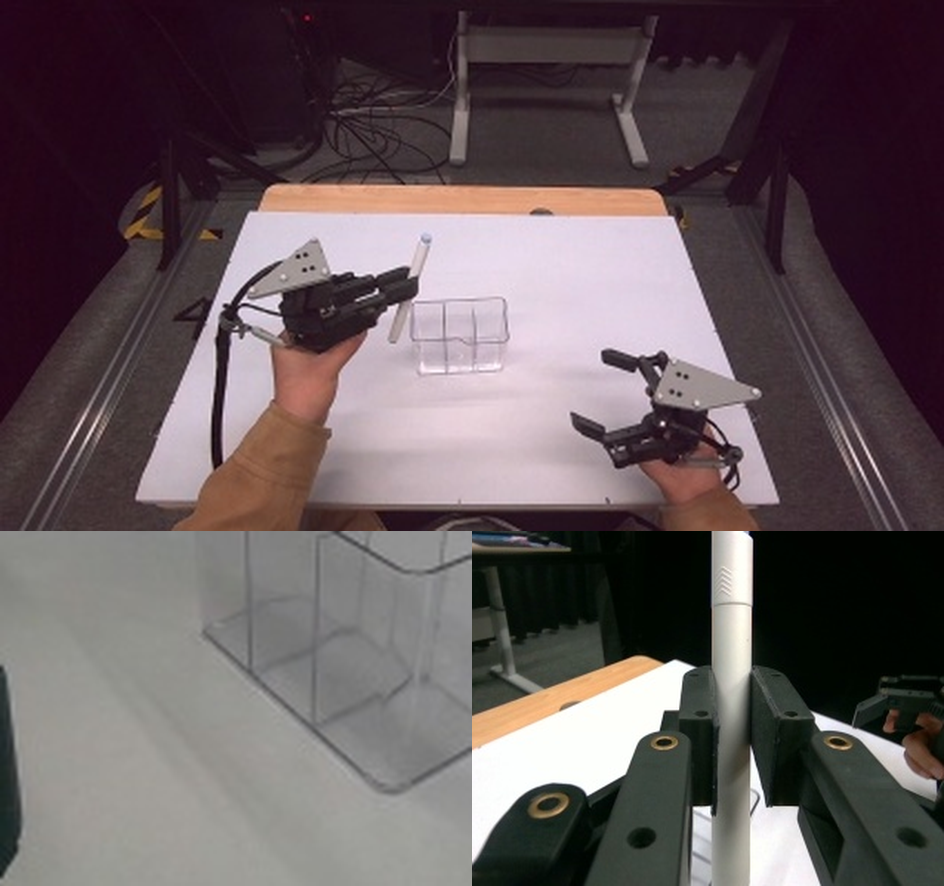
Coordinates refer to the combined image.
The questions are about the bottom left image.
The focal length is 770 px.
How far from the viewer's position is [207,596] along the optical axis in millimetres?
321

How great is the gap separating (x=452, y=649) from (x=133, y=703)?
0.426 ft

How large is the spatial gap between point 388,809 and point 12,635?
0.596 feet

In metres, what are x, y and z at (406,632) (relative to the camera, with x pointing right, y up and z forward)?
(0.050, 0.022, 0.222)

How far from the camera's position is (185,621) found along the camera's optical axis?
1.156ft

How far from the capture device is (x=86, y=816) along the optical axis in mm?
258

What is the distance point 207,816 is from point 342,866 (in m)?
0.05

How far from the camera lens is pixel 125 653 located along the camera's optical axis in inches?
13.06

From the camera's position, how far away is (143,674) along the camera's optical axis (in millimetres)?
319

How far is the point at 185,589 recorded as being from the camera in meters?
0.38

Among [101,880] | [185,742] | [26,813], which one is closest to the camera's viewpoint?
[101,880]

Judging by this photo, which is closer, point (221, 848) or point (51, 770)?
point (221, 848)

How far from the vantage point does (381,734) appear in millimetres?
253

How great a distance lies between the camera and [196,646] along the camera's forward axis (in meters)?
0.34

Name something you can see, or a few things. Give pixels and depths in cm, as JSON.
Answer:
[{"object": "organizer", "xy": [367, 582], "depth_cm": 22.4}]

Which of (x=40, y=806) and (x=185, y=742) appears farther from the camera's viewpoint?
(x=185, y=742)

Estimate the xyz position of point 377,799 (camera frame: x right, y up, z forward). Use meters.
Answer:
(0.049, -0.030, 0.263)

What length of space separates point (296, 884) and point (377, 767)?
0.172 ft
